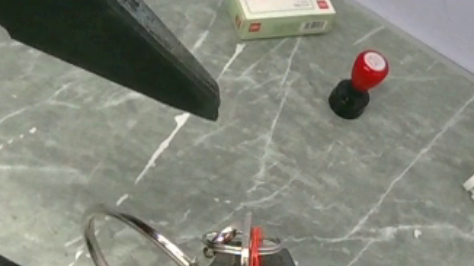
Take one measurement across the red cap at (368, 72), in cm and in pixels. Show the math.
True size ≈ 4.0 cm
Edge pixels: (360, 89), (378, 53)
Size in pixels = √((378 - 360)² + (89 - 53)²) = 40 px
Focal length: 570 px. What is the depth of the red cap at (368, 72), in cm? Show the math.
Distance = focal length × true size / size in pixels = 570 × 4.0 / 40 = 57.0 cm
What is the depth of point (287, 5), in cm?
62.9
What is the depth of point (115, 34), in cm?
15.0
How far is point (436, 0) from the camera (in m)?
0.700
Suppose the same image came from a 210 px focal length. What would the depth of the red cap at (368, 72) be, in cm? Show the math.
Distance = focal length × true size / size in pixels = 210 × 4.0 / 40 = 21.0 cm
